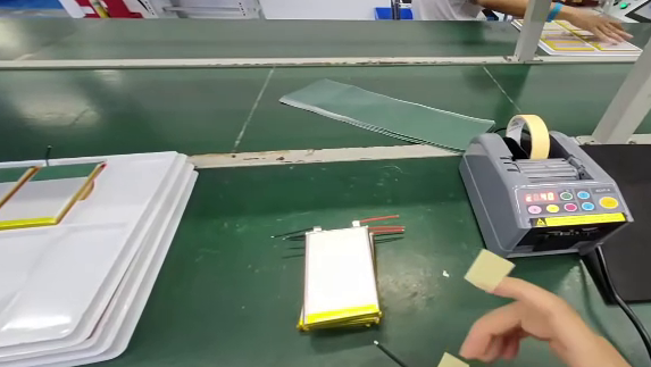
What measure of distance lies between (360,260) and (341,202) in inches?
5.96

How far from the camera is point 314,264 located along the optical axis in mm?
375

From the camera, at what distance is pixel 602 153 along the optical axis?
480 millimetres

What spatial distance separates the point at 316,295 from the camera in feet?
1.15

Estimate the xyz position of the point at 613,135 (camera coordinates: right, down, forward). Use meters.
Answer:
(0.474, -0.101, 0.482)

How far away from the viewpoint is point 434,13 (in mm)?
1262

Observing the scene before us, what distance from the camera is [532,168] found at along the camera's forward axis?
0.33 metres

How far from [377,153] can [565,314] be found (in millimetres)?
433

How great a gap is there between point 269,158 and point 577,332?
0.50 m

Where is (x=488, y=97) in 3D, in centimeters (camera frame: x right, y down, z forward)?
(50.4, -35.3, 100.1)

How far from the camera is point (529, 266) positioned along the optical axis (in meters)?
0.36

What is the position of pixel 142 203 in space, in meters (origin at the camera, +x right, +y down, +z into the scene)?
(-0.200, 0.026, 0.496)

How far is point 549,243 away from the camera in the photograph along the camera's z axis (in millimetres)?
322

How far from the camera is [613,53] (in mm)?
789

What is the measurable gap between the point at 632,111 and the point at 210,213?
64.1cm

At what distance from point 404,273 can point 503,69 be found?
78.9 cm

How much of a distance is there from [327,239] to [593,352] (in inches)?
10.63

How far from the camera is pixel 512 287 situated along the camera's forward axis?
0.18 metres
